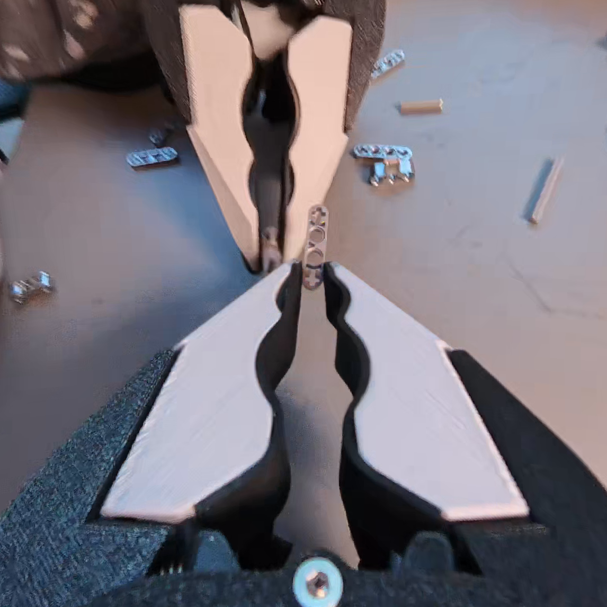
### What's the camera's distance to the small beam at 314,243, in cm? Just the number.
15.5

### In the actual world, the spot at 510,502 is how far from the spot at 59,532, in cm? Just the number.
6.7

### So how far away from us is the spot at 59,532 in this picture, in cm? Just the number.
6.2

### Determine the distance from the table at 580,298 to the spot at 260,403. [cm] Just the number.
16.2

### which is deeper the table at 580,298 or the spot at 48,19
spot at 48,19

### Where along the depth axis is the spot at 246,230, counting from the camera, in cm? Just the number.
18.7

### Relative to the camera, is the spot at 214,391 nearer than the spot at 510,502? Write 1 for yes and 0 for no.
0

